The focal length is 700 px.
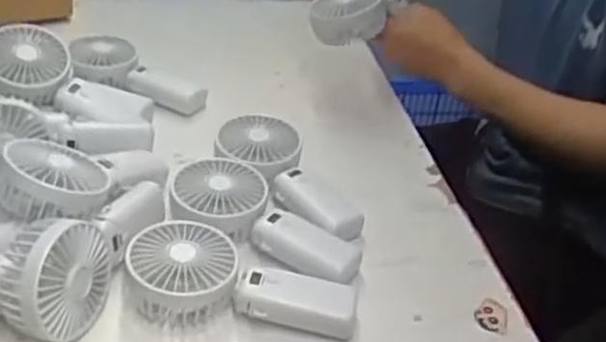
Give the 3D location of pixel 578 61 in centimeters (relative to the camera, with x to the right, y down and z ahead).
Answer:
(31.6, -12.5, 81.2)

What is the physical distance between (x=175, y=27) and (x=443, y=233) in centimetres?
69.2

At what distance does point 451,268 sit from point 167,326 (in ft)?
0.834

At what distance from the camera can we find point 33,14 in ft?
3.256

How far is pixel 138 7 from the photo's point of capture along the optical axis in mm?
1140

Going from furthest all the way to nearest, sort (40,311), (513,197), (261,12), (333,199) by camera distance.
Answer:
(261,12) → (513,197) → (333,199) → (40,311)

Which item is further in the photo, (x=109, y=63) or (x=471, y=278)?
(x=109, y=63)

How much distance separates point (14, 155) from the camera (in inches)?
21.54

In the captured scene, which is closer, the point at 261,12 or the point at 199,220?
the point at 199,220

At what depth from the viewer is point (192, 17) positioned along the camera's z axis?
1.174 meters

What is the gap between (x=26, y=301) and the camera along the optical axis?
0.477 metres

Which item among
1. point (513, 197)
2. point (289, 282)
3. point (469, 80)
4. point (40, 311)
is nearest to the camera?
point (40, 311)

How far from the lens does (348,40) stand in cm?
81.9

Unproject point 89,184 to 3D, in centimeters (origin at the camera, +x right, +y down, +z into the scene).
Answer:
(-17.4, 1.1, 56.9)

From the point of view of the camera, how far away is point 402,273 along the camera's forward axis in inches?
24.37

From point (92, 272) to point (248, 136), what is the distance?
235mm

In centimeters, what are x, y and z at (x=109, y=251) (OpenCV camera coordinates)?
(-15.6, 6.5, 56.3)

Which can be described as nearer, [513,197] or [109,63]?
[109,63]

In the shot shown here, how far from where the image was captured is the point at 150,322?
54.4 cm

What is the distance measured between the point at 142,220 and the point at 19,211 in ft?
0.354

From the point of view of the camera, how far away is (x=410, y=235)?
664 mm

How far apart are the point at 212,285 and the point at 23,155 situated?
0.596 feet

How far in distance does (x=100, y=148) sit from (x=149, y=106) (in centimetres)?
10.6
